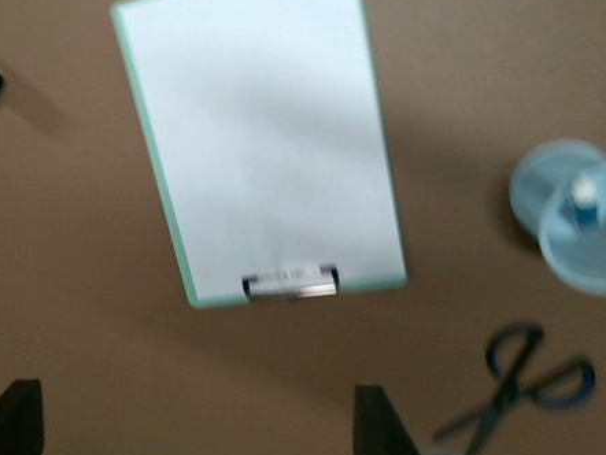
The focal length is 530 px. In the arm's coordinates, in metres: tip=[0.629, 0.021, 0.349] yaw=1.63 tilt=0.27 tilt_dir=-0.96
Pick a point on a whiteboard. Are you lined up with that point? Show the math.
Whiteboard: at (251, 70)
Going straight down, the gripper lands at: (307, 174)
Gap right in the picture ~ -0.054 m
Gap up in the picture ~ 0.094 m
Picture right, in the arm's axes = (cos(yaw), sin(yaw)) = (cos(1.63), sin(1.63)) = (-0.059, 0.998)
Picture up, in the arm's axes = (-sin(yaw), cos(yaw)) = (-0.998, -0.059)
Move = gap right * picture right + gap up * picture up = -0.054 * (-0.059, 0.998) + 0.094 * (-0.998, -0.059) = (-0.091, -0.059) m
Target = tip + move = (0.629, 0.021) + (-0.091, -0.059) = (0.538, -0.038) m
Length of the move = sqrt((-0.091)**2 + (-0.059)**2) = 0.108 m
Lined up (within 0.02 m)? 0.108 >= 0.02, so no
